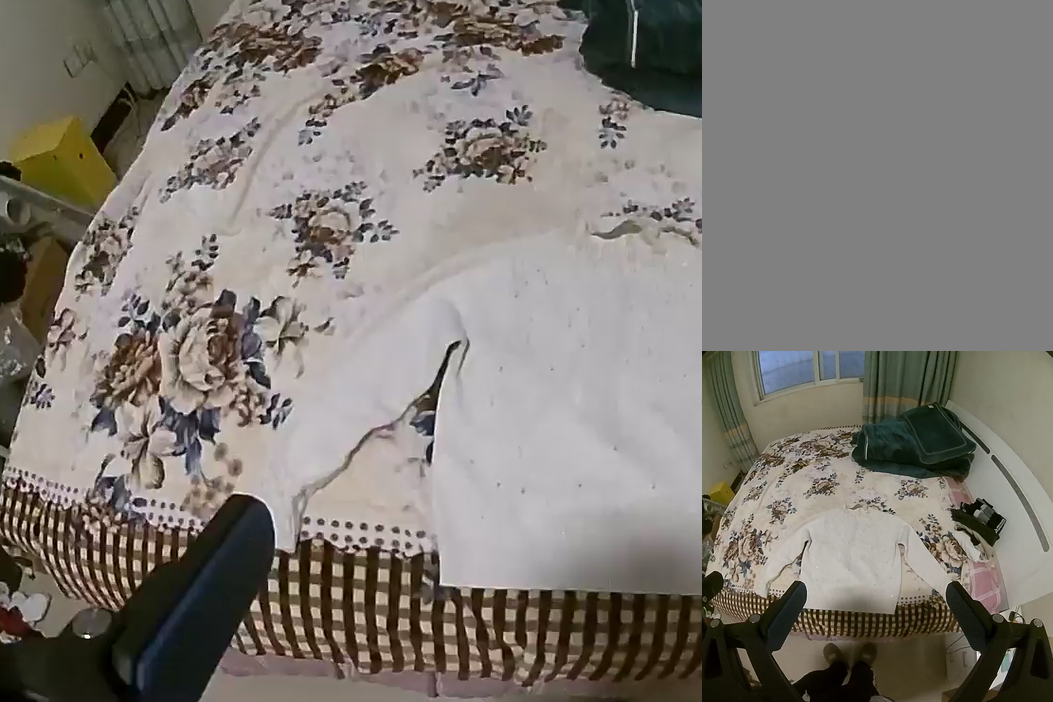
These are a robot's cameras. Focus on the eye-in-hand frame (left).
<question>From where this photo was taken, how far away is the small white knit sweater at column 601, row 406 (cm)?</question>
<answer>69.6 cm</answer>
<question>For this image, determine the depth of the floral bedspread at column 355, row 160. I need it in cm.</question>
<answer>106.6 cm</answer>
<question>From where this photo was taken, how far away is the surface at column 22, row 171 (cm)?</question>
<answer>174.3 cm</answer>
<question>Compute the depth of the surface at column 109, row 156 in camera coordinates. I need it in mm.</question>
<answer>2249 mm</answer>
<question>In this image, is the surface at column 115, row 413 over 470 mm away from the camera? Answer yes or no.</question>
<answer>yes</answer>
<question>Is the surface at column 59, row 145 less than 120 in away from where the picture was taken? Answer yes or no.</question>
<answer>yes</answer>
